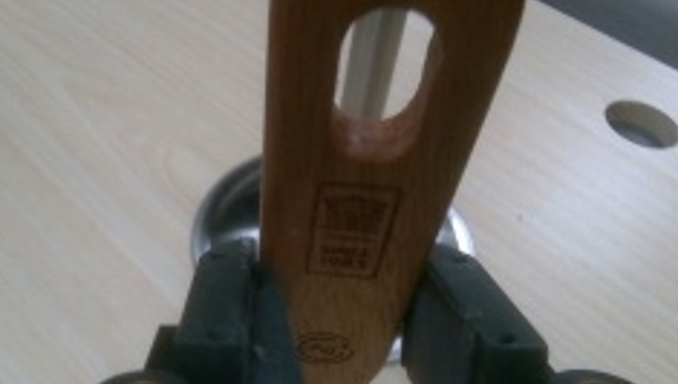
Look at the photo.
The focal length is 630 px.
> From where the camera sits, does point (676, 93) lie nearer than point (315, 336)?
No
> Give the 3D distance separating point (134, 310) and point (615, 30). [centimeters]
174.1
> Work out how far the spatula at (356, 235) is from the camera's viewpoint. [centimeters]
9.0
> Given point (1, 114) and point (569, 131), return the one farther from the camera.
point (569, 131)
